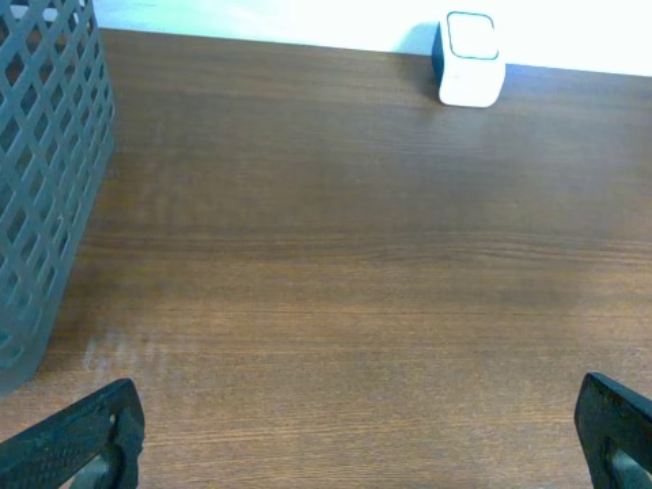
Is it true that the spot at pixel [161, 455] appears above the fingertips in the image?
No.

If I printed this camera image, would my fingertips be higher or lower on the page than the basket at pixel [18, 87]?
The fingertips are lower in the camera image.

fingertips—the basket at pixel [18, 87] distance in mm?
313mm in a straight line.

